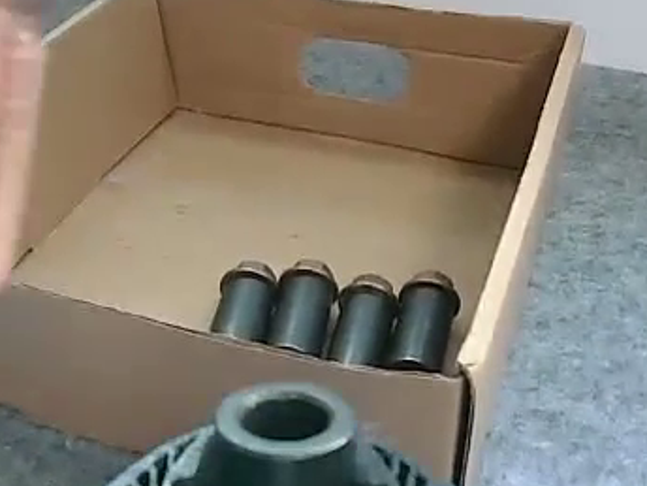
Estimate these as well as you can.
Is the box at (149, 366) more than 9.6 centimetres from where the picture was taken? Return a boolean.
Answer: True
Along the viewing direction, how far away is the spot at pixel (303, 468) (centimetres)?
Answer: Around 10.4 centimetres.
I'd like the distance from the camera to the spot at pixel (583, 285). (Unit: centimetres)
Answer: Around 31.6 centimetres.
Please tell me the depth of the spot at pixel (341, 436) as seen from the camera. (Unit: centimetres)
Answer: Around 10.7 centimetres.
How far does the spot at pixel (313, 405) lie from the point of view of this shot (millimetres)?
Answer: Around 115 millimetres.
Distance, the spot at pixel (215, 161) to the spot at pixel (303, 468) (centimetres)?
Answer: Around 29.1 centimetres.
